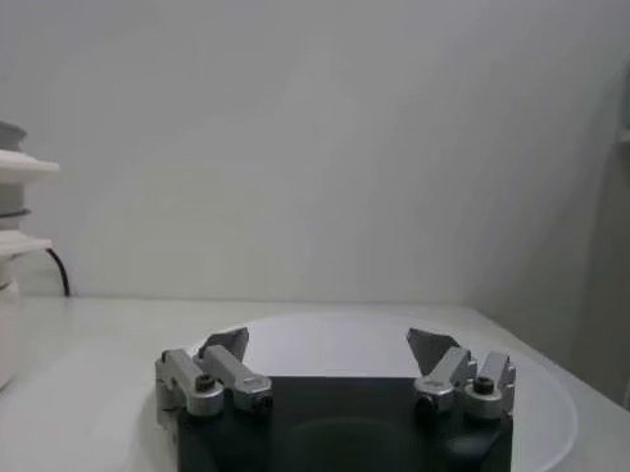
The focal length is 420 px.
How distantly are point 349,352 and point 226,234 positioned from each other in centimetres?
29.5

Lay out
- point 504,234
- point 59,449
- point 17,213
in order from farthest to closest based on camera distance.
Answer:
point 504,234 → point 17,213 → point 59,449

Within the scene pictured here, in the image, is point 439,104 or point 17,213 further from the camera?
point 439,104

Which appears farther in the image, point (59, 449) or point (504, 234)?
point (504, 234)

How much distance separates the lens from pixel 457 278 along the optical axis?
0.703m

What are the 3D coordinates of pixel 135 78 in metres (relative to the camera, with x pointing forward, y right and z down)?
(0.620, -0.268, -0.234)

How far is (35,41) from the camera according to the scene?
60.6cm

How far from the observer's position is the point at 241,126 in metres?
0.640

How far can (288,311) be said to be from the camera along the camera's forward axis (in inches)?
25.05

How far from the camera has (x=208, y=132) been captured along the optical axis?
63.8 centimetres

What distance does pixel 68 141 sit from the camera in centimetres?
62.7

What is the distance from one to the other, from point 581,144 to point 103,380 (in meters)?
0.761

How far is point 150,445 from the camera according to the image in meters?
0.289

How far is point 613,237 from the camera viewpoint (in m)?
0.722

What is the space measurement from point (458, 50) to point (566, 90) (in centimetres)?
19.1

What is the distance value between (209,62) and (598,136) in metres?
0.636

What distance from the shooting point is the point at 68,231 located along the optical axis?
64.3 cm

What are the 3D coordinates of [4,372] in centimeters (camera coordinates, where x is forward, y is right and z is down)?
(34.3, -25.9, 11.4)

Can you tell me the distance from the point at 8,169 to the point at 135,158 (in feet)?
1.189

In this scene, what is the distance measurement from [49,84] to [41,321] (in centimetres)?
34.8

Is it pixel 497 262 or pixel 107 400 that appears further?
pixel 497 262

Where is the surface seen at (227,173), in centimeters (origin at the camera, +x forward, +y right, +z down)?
(64.8, -13.5, -9.6)

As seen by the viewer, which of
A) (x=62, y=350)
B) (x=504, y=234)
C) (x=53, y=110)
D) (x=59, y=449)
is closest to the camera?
(x=59, y=449)
